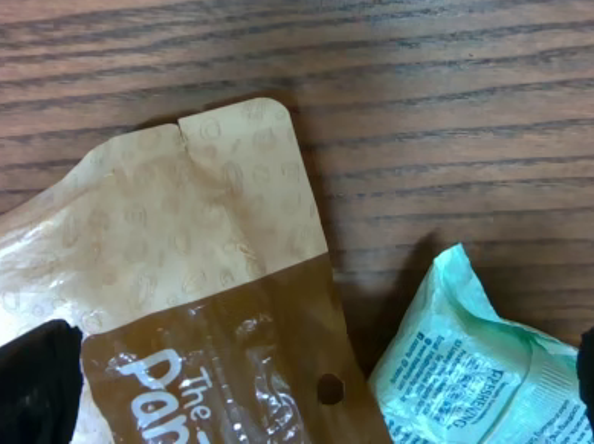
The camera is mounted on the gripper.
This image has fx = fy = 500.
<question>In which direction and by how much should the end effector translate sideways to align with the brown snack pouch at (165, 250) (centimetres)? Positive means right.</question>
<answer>-4.1</answer>
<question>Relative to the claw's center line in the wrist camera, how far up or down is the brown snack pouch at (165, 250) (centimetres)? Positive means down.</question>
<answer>-0.5</answer>
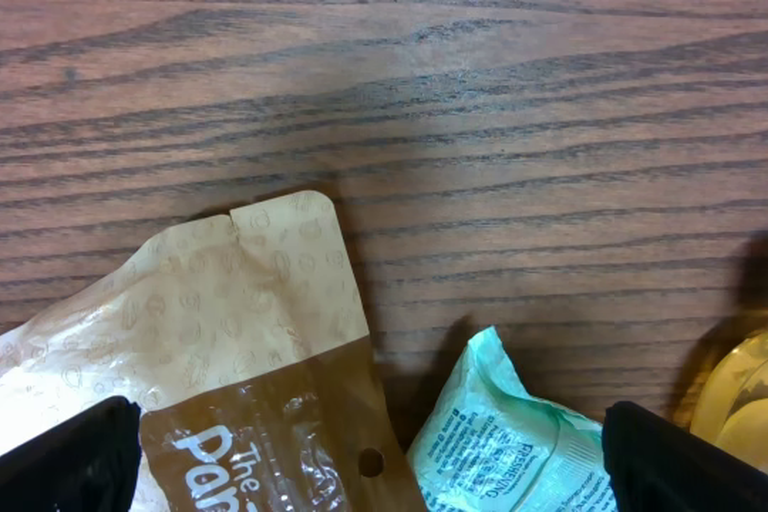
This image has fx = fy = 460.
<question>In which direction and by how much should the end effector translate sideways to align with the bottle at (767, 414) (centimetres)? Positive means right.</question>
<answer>10.4</answer>
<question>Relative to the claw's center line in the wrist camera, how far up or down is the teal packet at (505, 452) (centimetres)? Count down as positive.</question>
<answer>2.7</answer>
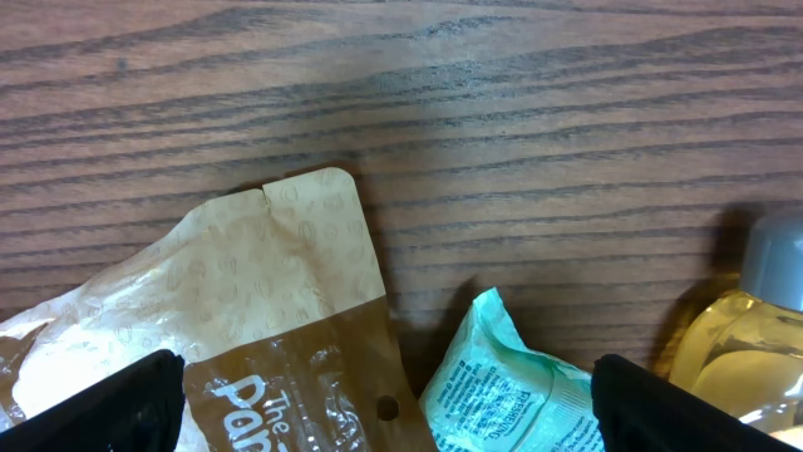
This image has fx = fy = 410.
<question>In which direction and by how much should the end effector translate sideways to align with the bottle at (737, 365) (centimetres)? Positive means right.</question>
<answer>10.4</answer>
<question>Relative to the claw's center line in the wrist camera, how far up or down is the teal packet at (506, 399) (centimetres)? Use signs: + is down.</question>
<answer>2.7</answer>
